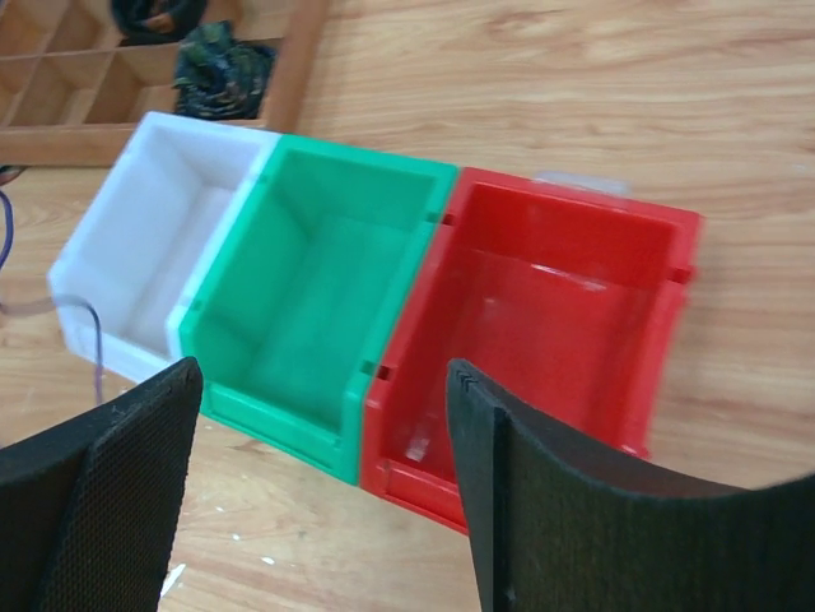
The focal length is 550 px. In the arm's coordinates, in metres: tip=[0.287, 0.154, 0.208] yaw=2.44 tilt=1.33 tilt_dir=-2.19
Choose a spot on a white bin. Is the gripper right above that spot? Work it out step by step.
White bin: pixel (143, 245)
Where the gripper would land: (424, 465)
Error right in the image ≈ -0.210 m
Error up in the image ≈ 0.174 m
Image right, in the arm's axes = (cos(yaw), sin(yaw)) = (cos(2.44), sin(2.44)) = (-0.764, 0.645)
Image up, in the arm's axes = (-sin(yaw), cos(yaw)) = (-0.645, -0.764)
Move = error right × image right + error up × image up = -0.210 × (-0.764, 0.645) + 0.174 × (-0.645, -0.764) = (0.048, -0.268) m
Target = tip + move = (0.287, 0.154) + (0.048, -0.268) = (0.335, -0.114) m
Distance to move = √(0.048² + (-0.268)²) = 0.272 m
Lined up (within 0.02 m)? 0.272 ≥ 0.02, so no
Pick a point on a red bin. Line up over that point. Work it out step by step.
Red bin: pixel (548, 296)
Where the gripper would land: (424, 465)
Error right in the image ≈ 0.075 m
Error up in the image ≈ 0.103 m
Image right, in the arm's axes = (cos(yaw), sin(yaw)) = (cos(2.44), sin(2.44)) = (-0.764, 0.645)
Image up, in the arm's axes = (-sin(yaw), cos(yaw)) = (-0.645, -0.764)
Move = error right × image right + error up × image up = 0.075 × (-0.764, 0.645) + 0.103 × (-0.645, -0.764) = (-0.124, -0.030) m
Target = tip + move = (0.287, 0.154) + (-0.124, -0.030) = (0.163, 0.124) m
Distance to move = √((-0.124)² + (-0.030)²) = 0.128 m
Lined up already (within 0.02 m)? 0.128 ≥ 0.02, so no
